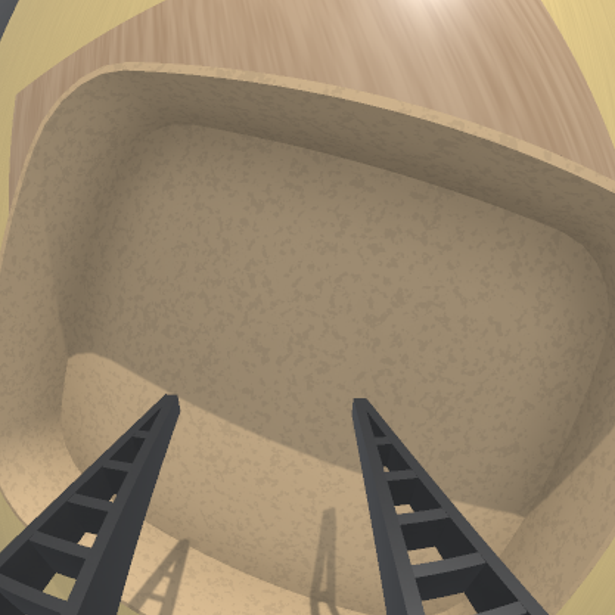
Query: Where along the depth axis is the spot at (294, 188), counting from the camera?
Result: 16 cm or so.
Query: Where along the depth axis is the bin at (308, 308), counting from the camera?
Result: 16 cm or so.
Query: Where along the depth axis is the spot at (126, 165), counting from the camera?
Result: 17 cm or so.
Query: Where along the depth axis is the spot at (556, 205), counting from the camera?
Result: 11 cm or so.
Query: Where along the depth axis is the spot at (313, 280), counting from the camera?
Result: 16 cm or so.
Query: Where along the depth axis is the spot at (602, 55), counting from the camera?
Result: 12 cm or so.
